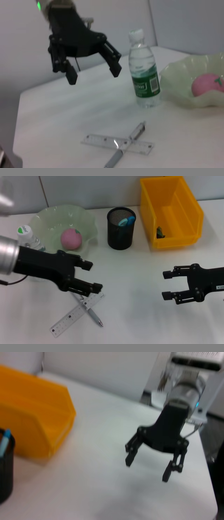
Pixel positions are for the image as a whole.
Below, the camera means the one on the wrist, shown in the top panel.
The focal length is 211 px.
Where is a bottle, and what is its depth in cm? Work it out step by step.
Pixel: (144, 80)
Opposite edges: (134, 31), (152, 106)
Span in the image = sqrt((152 - 134)^2 + (106 - 31)^2) = 77 px
Real span: about 17.5 cm
Distance = focal length * real span / span in the image = 211 * 17.5 / 77 = 48.0 cm
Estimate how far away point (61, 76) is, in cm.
86.0
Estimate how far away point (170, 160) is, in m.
0.337
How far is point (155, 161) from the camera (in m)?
0.343
